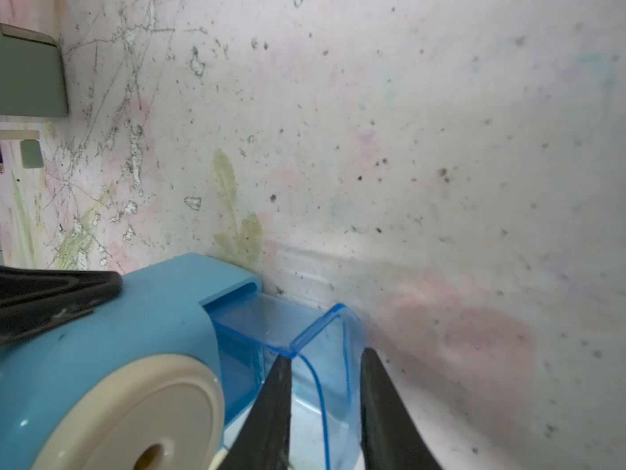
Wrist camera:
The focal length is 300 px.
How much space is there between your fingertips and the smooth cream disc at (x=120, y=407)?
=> 5.5 cm from the fingertips.
